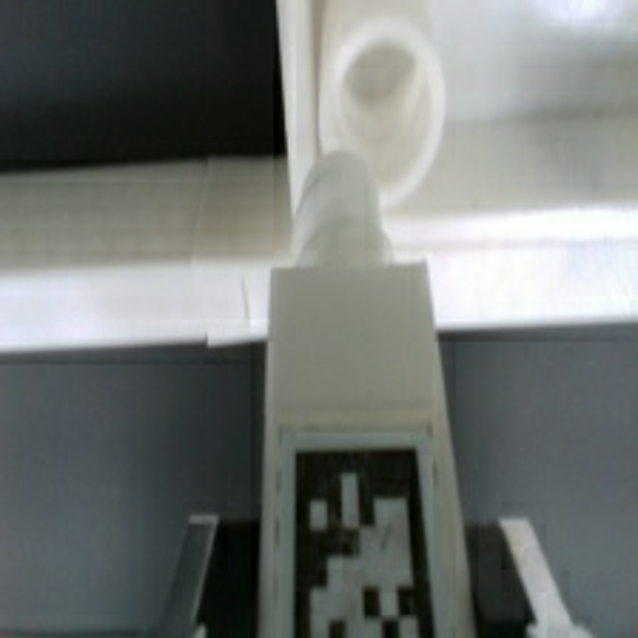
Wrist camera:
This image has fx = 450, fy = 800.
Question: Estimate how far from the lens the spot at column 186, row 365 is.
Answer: ~21.2 centimetres

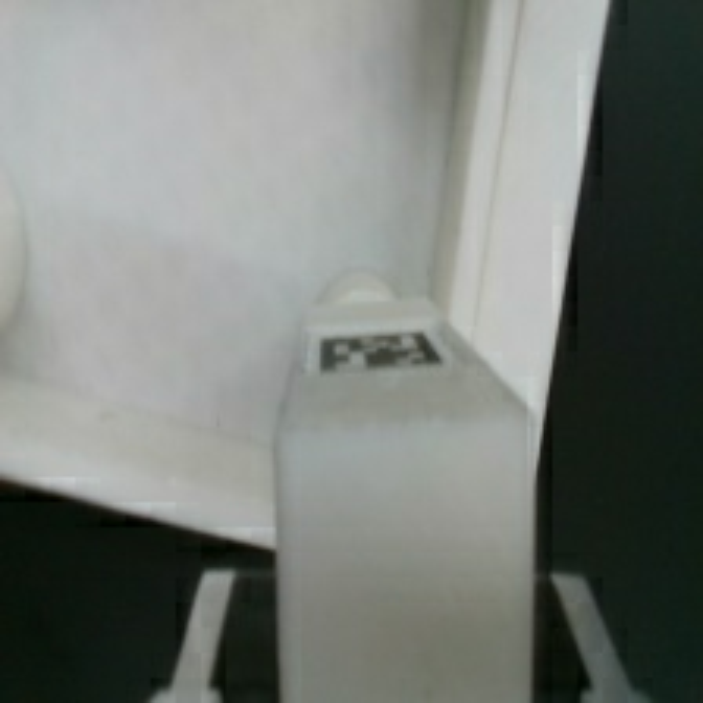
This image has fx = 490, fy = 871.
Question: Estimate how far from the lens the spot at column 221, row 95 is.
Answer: ~14.4 centimetres

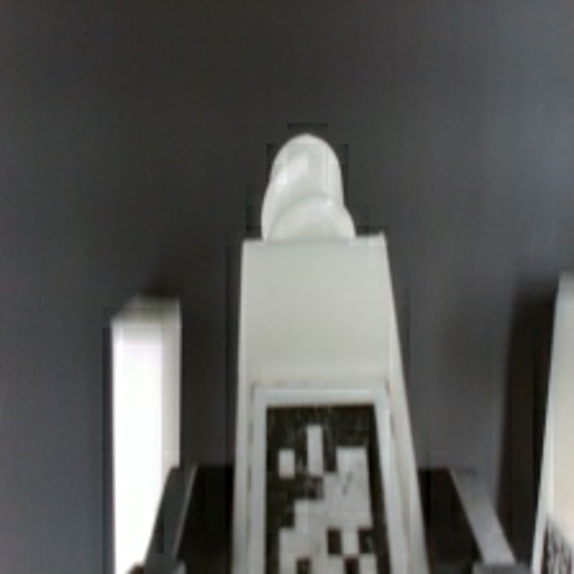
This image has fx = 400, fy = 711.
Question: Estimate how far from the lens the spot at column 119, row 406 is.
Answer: ~18.4 centimetres

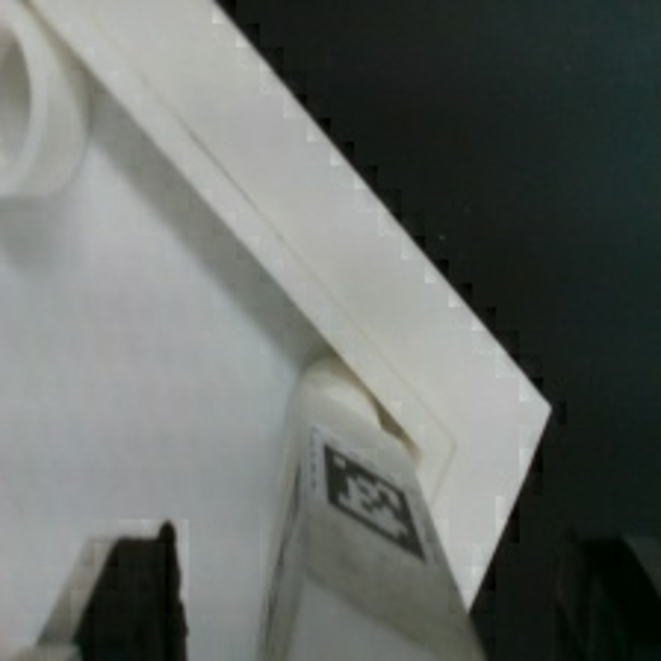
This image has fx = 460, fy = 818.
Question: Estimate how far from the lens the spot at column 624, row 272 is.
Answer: ~16.4 centimetres

